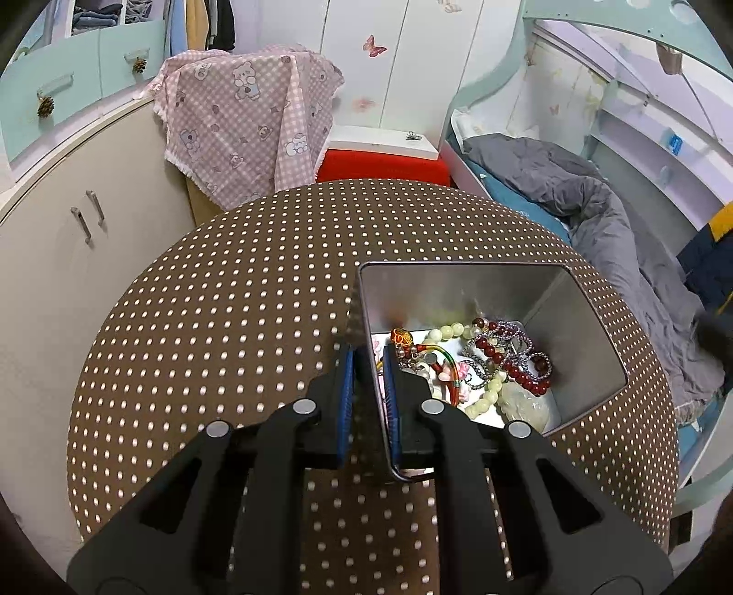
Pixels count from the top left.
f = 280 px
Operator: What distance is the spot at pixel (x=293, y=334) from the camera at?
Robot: 17cm
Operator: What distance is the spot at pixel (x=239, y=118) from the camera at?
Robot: 71cm
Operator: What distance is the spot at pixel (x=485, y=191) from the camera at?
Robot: 107cm
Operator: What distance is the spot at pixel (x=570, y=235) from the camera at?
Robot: 91cm
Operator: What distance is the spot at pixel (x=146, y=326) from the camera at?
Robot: 15cm
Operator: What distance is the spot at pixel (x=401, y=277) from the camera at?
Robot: 14cm
